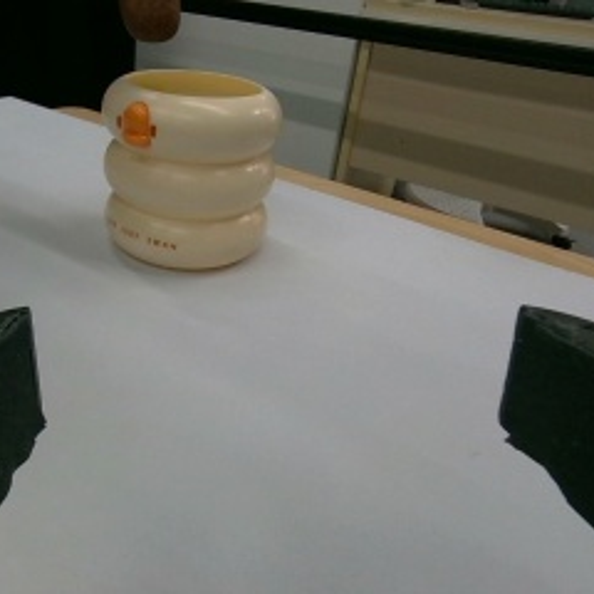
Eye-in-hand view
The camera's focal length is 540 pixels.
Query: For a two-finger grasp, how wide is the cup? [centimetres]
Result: Approximately 9.7 centimeters.
